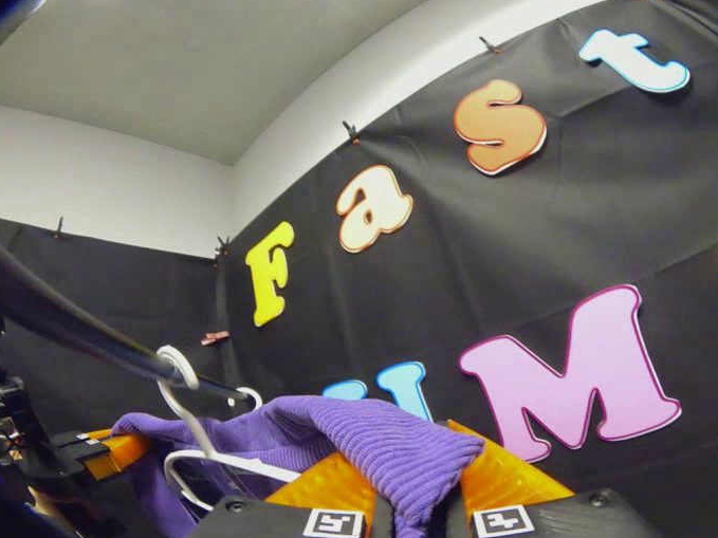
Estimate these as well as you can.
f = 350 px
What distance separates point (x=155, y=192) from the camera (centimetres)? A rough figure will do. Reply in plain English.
Roughly 175 cm.

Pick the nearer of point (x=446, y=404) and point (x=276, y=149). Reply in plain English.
That would be point (x=446, y=404).

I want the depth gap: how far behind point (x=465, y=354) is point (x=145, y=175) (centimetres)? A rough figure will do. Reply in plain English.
118 cm farther.

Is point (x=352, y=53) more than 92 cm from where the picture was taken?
Yes.

